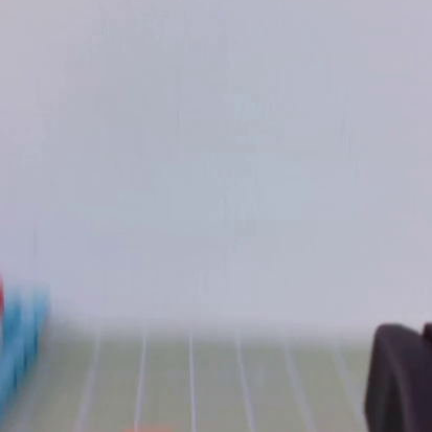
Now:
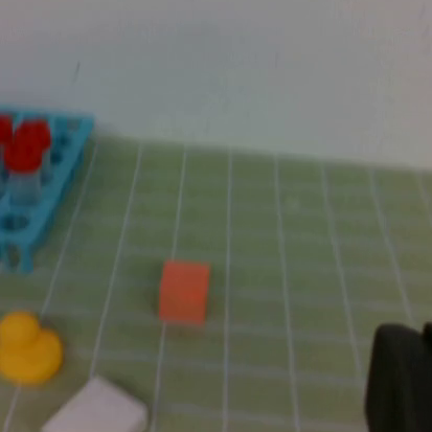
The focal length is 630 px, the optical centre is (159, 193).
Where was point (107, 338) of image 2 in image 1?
out of view
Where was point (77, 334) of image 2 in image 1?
out of view
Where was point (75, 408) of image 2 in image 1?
out of view
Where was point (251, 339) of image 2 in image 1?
out of view
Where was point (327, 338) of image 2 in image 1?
out of view
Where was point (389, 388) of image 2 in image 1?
on the gripper
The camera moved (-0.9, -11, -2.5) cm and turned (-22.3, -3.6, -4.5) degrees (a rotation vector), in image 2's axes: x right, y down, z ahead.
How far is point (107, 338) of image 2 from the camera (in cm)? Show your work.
Same point in image 1: out of view, so can't triangulate
Depth: about 49.0 cm
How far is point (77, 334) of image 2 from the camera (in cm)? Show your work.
Same point in image 1: out of view, so can't triangulate
Depth: about 49.3 cm
